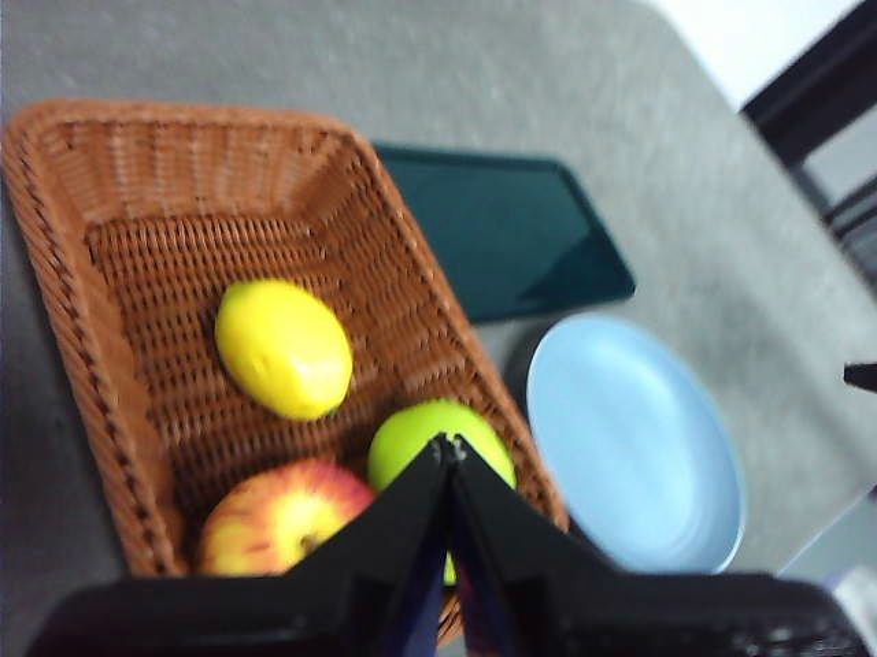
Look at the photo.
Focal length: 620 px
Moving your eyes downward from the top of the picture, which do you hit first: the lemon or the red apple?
The lemon.
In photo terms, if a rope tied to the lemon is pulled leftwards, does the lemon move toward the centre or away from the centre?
Away from the centre.
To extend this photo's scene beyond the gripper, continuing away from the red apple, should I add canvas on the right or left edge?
Right.
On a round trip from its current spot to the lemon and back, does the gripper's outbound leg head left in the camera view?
Yes.
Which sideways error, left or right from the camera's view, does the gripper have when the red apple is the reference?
Right.
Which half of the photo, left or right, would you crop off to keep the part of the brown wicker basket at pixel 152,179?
Right.
